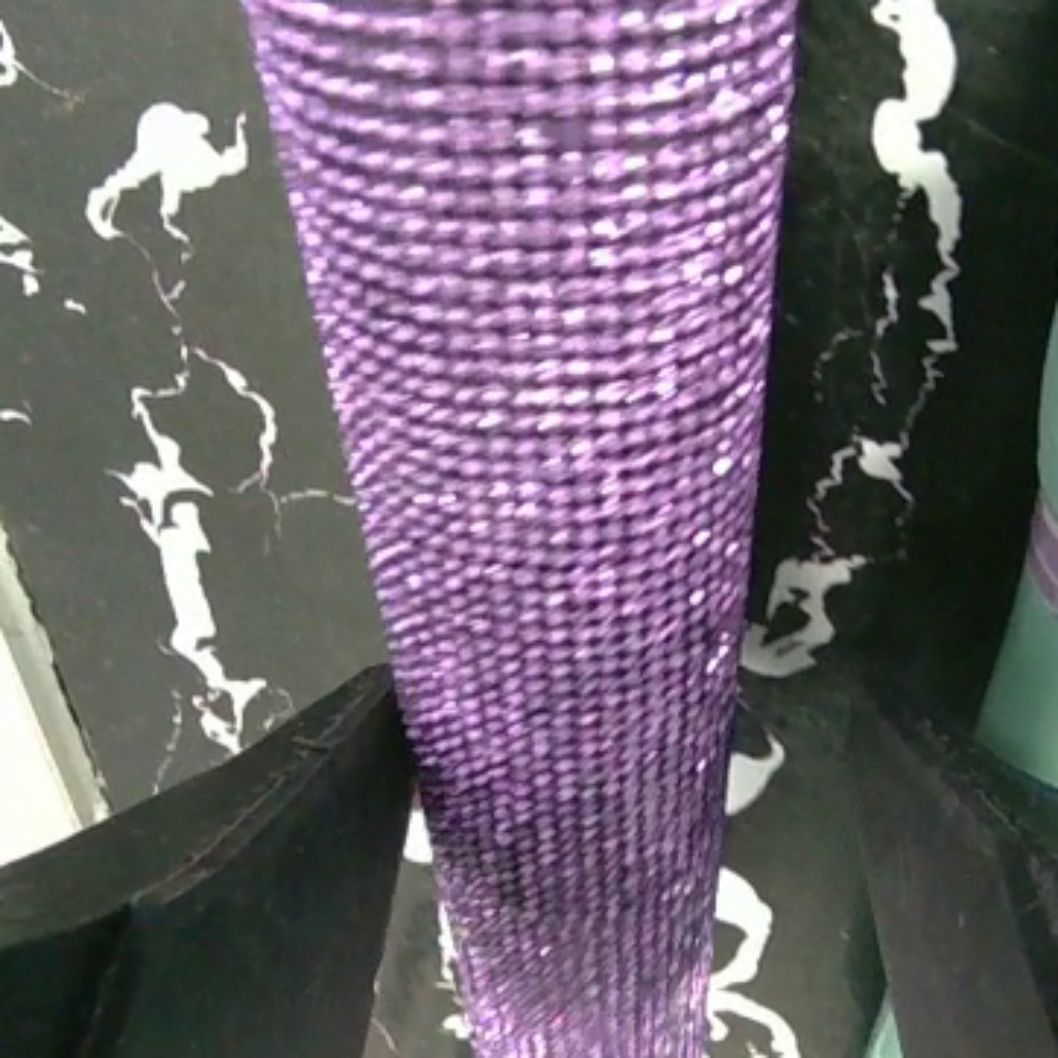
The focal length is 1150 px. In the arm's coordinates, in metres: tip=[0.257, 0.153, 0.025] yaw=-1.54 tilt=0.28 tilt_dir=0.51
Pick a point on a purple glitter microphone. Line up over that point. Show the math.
Purple glitter microphone: at (550, 434)
Where the gripper would land: (630, 698)
Offset right in the image: about -0.003 m
Offset up in the image: about 0.055 m
Image right, in the arm's axes = (cos(yaw), sin(yaw)) = (cos(-1.54), sin(-1.54)) = (0.031, -1.000)
Image up, in the arm's axes = (-sin(yaw), cos(yaw)) = (1.000, 0.031)
Move = offset right * image right + offset up * image up = -0.003 * (0.031, -1.000) + 0.055 * (1.000, 0.031) = (0.055, 0.005) m
New position = tip + move = (0.257, 0.153) + (0.055, 0.005) = (0.312, 0.158) m
Length of the move = sqrt(0.055^2 + 0.005^2) = 0.055 m
Lined up to begin with (within 0.02 m)? 0.055 >= 0.02, so no
